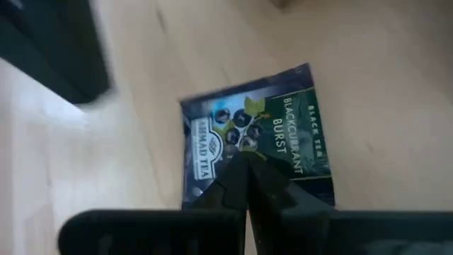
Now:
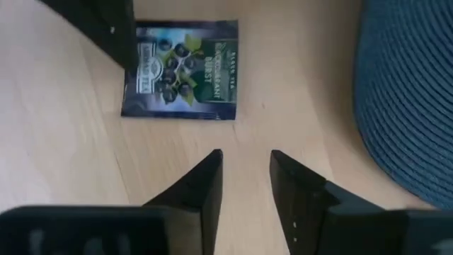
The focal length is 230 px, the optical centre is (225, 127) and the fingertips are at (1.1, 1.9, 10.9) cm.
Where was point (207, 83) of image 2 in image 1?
[282, 155]
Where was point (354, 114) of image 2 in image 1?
out of view
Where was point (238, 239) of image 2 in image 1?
out of view
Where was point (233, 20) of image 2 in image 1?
[302, 65]
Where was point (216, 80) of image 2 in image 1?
[293, 148]
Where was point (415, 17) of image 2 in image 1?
out of view
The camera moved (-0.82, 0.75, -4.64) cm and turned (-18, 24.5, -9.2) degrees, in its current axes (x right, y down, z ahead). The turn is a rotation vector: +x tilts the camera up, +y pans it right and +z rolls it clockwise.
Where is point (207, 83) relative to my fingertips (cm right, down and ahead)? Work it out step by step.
Match in image 1: (282, 155)
Lens distortion: small
With the camera's turn undone = (282, 155) rotated by (18, -24.5, 9.2) degrees = (182, 82)
Disparity in x = 182 - 207 = -25 px
Pixels from centre = 182 - 225 = -43 px
Depth = (focal length * move right - pixels from centre * move ahead) / disparity = (230 * (-0.82) - (-43) * (-4.64)) / (-25) = (-188.6 - 199.52) / (-25) = -388.12 / (-25) = 15.5 cm
Right of the camera = (x - centre x) * depth / focal length = (207 - 225) * 15.5 / 230 = -1.2 cm
Down from the camera = (y - centre y) * depth / focal length = (83 - 127) * 15.5 / 230 = -3.0 cm
From the fingertips = (right, down, depth) - fingertips = (-1.2, -3.0, 15.5) - (1.1, 1.9, 10.9) = (-2.3, -4.9, 4.6) cm
Between the fingers? no
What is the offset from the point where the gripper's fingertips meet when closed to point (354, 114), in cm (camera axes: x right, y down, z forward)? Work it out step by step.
Match in image 1: out of view, so can't triangulate
Estimated depth ~ 15.1 cm
Right of the camera = (x - centre x) * depth / focal length = (354 - 225) * 15.1 / 230 = 8.5 cm
Down from the camera = (y - centre y) * depth / focal length = (114 - 127) * 15.1 / 230 = -0.9 cm
From the fingertips = (right, down, depth) - fingertips = (8.5, -0.9, 15.1) - (1.1, 1.9, 10.9) = (7.4, -2.8, 4.2) cm
Between the fingers? no
